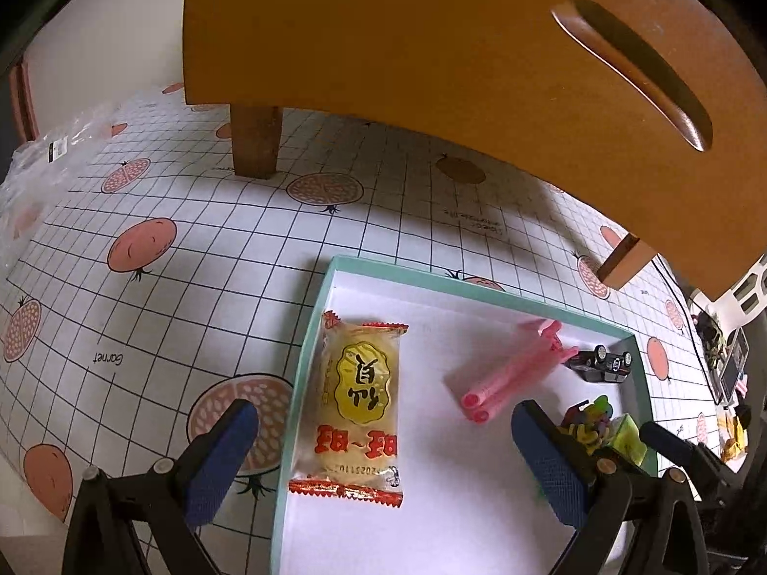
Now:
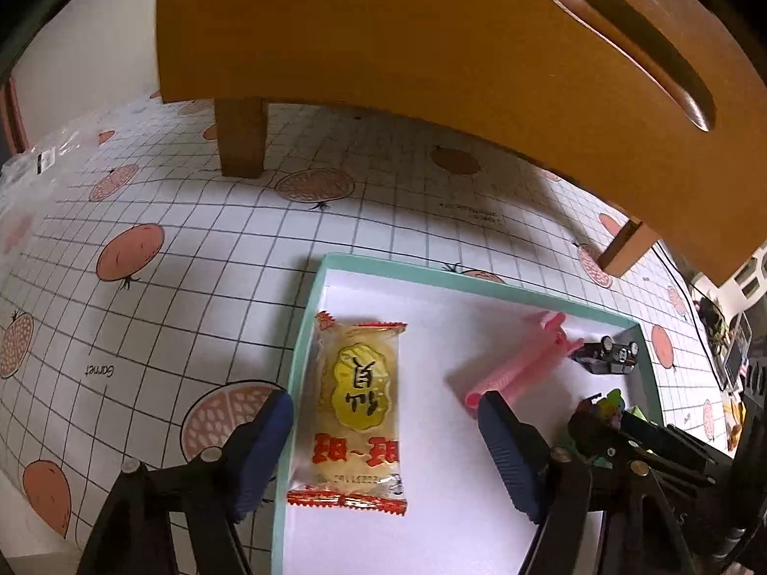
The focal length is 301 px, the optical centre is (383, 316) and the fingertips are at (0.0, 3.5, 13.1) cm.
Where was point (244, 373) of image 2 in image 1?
[252, 367]
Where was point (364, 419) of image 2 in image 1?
[365, 413]
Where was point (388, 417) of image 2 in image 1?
[388, 412]
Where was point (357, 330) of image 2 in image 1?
[361, 330]
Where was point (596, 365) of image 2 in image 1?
[590, 373]
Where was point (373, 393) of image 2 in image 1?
[374, 389]
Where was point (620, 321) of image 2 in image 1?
[616, 331]
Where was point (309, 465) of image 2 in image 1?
[311, 455]
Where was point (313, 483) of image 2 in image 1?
[314, 472]
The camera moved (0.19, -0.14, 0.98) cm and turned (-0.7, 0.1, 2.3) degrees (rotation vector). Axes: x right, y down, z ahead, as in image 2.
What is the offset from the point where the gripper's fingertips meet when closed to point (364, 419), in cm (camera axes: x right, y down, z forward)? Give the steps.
In image 1: (365, 413)
Lens distortion: small
With the camera's turn undone = (365, 413) rotated by (0.7, -0.1, -2.3) degrees = (368, 410)
Disparity in y = 410 - 419 = -9 px, too small to triangulate
Estimated depth ≈ 13.3 cm
Right of the camera ≈ -0.9 cm
Down from the camera ≈ 4.7 cm
Offset = (right, down, depth) - fingertips = (-0.9, 4.7, 13.3) - (0.0, 3.5, 13.1) = (-0.9, 1.2, 0.2) cm
Is that point where the fingertips would close? maybe
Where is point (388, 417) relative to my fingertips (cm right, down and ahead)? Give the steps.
In image 1: (388, 412)
Lens distortion: small
With the camera's turn undone = (388, 412) rotated by (0.7, -0.1, -2.3) degrees = (391, 408)
Disparity in y = 408 - 417 = -9 px, too small to triangulate
Estimated depth ≈ 13.8 cm
Right of the camera ≈ 0.2 cm
Down from the camera ≈ 4.8 cm
Offset = (right, down, depth) - fingertips = (0.2, 4.8, 13.8) - (0.0, 3.5, 13.1) = (0.2, 1.3, 0.7) cm
Is that point where the fingertips would close? maybe
